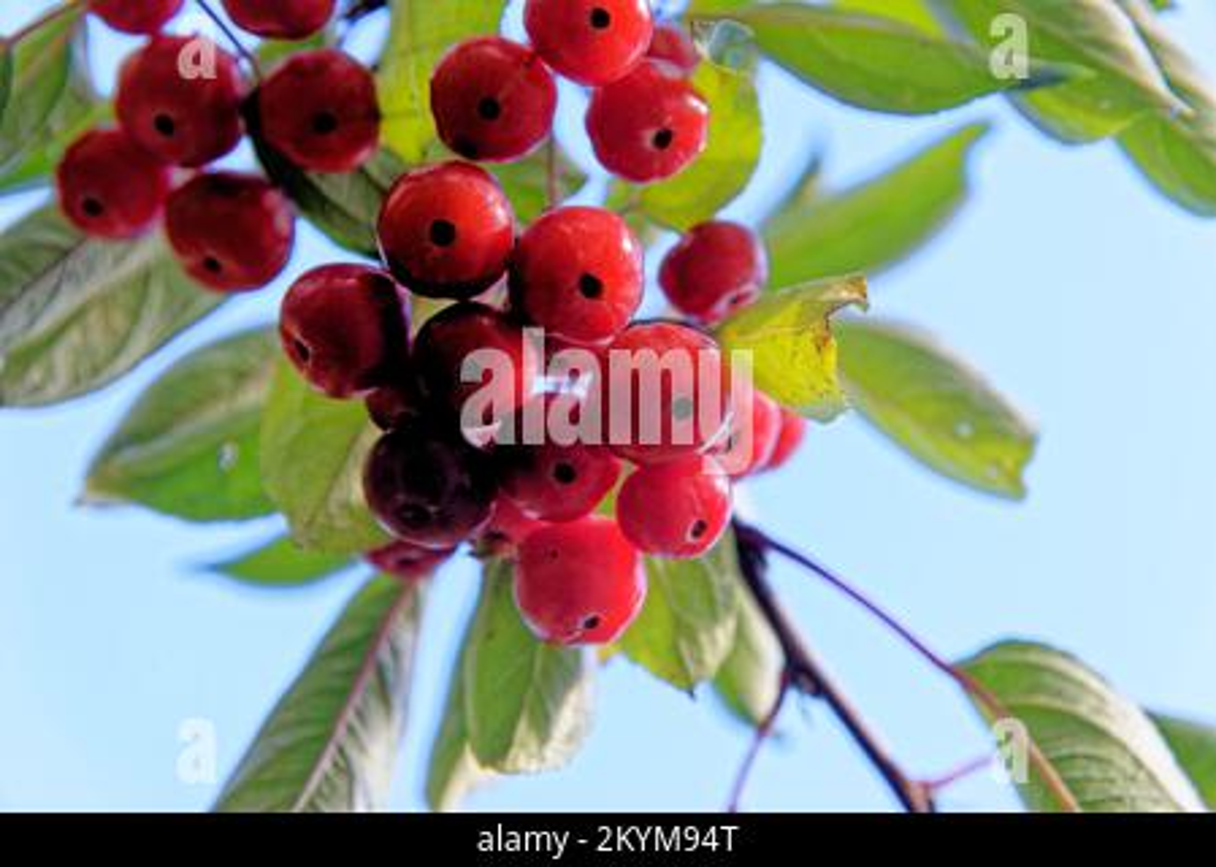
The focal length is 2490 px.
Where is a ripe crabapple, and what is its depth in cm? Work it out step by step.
Location: (345, 329)
Opposite edges: (310, 272), (383, 386)
Span in the image = sqrt((383 - 310)^2 + (386 - 272)^2) = 135 px
Physical span: about 1.2 cm
Distance = focal length * physical span / span in the image = 2490 * 1.2 / 135 = 22.1 cm
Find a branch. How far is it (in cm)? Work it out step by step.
Location: (819, 675)
Opposite edges: (737, 524), (914, 811)
Span in the image = sqrt((914 - 737)^2 + (811 - 524)^2) = 337 px
Physical span: about 3.5 cm
Distance = focal length * physical span / span in the image = 2490 * 3.5 / 337 = 25.9 cm
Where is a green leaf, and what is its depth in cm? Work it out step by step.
Location: (1081, 735)
Opposite edges: (984, 651), (1187, 811)
Span in the image = sqrt((1187 - 984)^2 + (811 - 651)^2) = 258 px
Physical span: about 2.6 cm
Distance = focal length * physical span / span in the image = 2490 * 2.6 / 258 = 25.1 cm
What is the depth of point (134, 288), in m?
0.26
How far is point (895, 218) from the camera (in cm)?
29.2
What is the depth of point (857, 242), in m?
0.29
